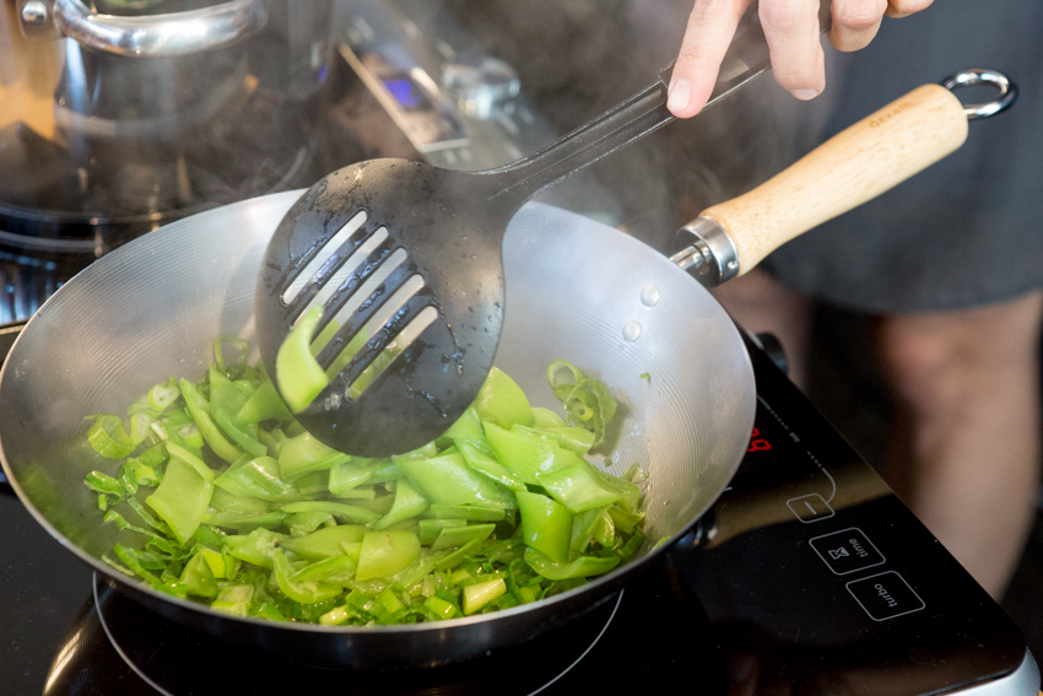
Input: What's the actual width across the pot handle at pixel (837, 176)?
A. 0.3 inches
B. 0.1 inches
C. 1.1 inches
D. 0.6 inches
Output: C
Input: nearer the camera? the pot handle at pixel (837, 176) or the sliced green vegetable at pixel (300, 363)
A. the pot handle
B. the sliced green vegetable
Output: B
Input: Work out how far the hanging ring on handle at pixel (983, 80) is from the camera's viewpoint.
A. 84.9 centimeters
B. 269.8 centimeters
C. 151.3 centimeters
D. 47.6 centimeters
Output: D
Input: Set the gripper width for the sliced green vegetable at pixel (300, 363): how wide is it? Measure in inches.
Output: 0.6 inches
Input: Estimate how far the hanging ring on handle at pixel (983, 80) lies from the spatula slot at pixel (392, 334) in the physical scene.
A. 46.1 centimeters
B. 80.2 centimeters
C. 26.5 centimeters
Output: C
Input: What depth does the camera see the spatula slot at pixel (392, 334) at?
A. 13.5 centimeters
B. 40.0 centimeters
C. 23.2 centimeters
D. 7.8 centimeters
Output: B
